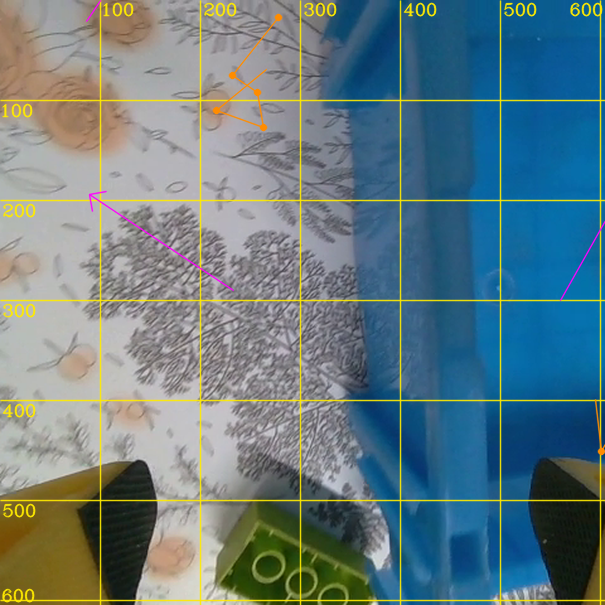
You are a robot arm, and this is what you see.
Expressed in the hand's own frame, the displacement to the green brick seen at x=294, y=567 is 18 millimeters left, 115 millimeters down and 64 millimeters forward.
